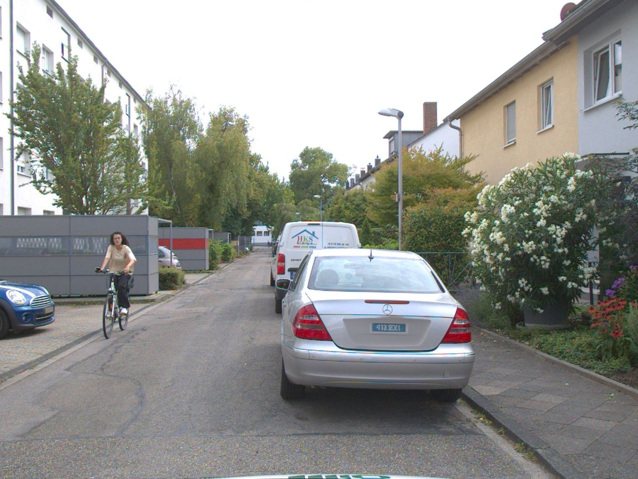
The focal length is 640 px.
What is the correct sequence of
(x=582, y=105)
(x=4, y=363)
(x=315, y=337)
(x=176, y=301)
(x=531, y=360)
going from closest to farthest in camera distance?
(x=315, y=337) → (x=531, y=360) → (x=4, y=363) → (x=582, y=105) → (x=176, y=301)

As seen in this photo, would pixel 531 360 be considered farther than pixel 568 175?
No

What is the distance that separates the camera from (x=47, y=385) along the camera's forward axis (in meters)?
7.21

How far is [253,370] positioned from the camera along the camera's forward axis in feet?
26.1

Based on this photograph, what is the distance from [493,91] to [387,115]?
18.7ft

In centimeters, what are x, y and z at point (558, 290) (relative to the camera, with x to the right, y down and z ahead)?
(347, 70, 940)

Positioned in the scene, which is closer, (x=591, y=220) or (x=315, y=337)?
(x=315, y=337)

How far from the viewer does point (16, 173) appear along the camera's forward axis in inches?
1172

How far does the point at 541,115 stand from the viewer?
17.5 meters

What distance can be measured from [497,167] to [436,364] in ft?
53.7

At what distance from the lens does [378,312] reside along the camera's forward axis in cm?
544

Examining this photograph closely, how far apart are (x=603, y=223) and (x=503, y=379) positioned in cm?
345

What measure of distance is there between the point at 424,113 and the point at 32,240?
87.1 feet

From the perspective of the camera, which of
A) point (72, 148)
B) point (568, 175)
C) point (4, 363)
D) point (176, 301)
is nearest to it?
point (4, 363)

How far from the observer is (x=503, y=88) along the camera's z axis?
19592 millimetres

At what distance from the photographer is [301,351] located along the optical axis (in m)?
5.46

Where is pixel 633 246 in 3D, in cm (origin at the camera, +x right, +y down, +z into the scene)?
(395, 8, 818)

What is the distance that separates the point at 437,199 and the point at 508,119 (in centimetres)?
400

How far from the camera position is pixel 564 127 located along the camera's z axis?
15.9m

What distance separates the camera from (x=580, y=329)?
384 inches

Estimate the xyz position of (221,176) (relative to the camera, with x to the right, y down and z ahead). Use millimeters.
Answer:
(-7429, -4555, 48934)

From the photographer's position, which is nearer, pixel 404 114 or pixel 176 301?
pixel 404 114

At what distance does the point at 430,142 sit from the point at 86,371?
29160mm
